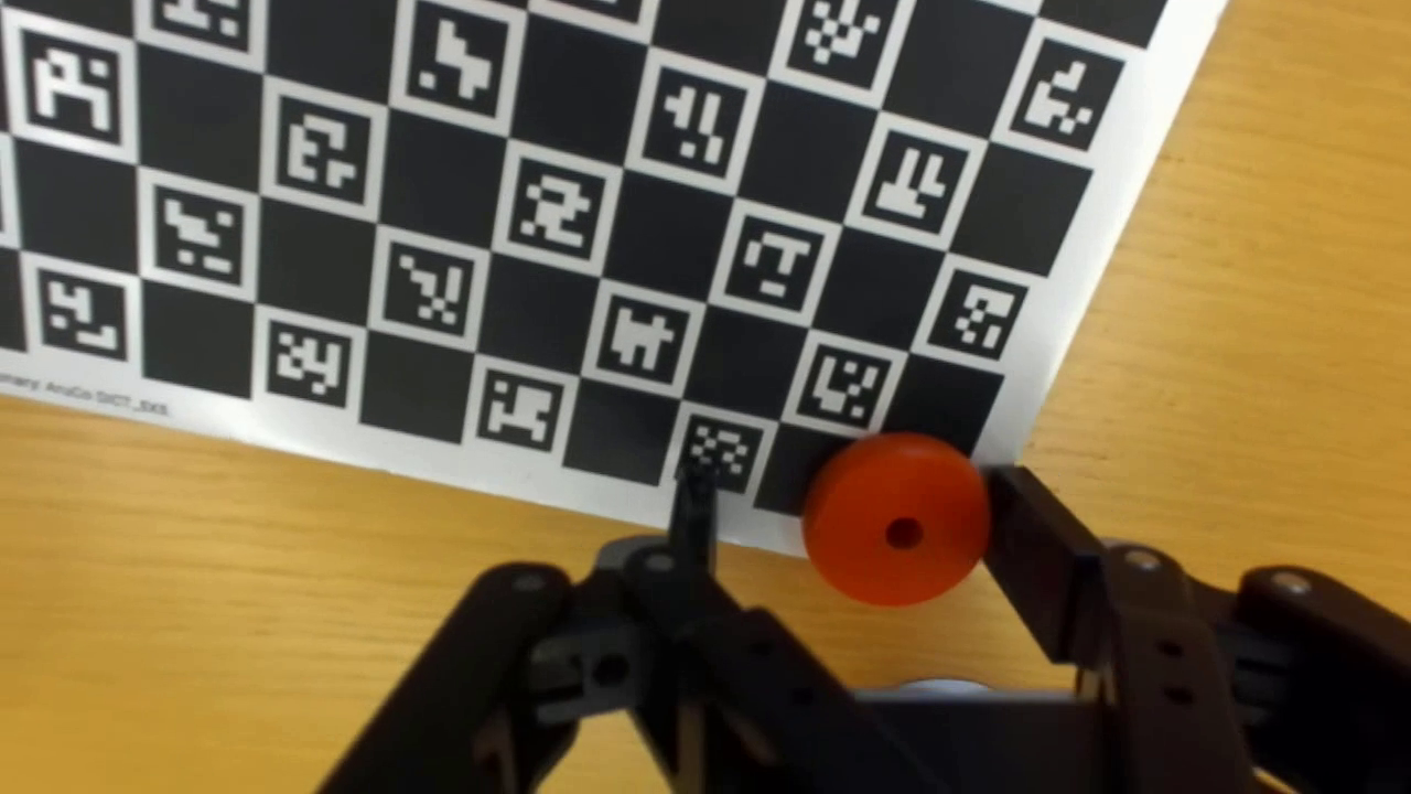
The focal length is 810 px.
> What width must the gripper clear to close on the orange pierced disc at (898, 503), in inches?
My estimate is 1.4 inches.
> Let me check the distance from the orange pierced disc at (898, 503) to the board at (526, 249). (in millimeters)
Straight line: 85 millimeters.
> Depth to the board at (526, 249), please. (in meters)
It's 0.146 meters away.
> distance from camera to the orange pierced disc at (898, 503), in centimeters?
Looks like 15.7 centimeters.
